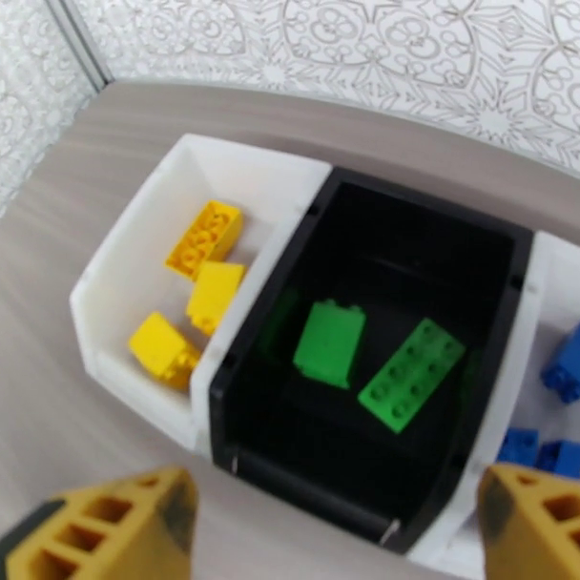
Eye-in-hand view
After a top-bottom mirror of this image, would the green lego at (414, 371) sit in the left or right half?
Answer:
right
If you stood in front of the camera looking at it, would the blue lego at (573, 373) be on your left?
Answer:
yes
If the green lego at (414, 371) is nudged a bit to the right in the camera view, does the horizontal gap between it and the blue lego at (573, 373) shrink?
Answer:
yes
